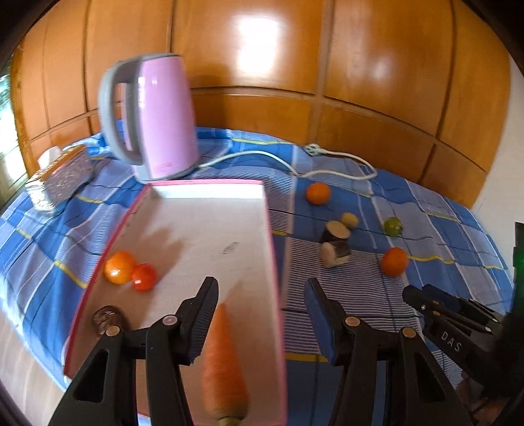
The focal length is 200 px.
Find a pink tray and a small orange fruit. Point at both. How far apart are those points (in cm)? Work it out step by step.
Pink tray: pixel (193, 229), depth ≈ 25.4 cm
Small orange fruit: pixel (317, 193), depth ≈ 31.4 cm
Offset across the image ≈ 18.9 cm
Depth offset = 31.4 - 25.4 = 6.0 cm
Straight-line distance = √(offset across the image² + depth offset²) = √(18.9² + 6.0²) = 19.8 cm
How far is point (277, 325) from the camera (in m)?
0.144
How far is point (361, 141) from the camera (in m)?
0.452
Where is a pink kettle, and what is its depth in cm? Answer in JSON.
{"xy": [159, 144], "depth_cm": 29.0}
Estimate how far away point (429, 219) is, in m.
0.344
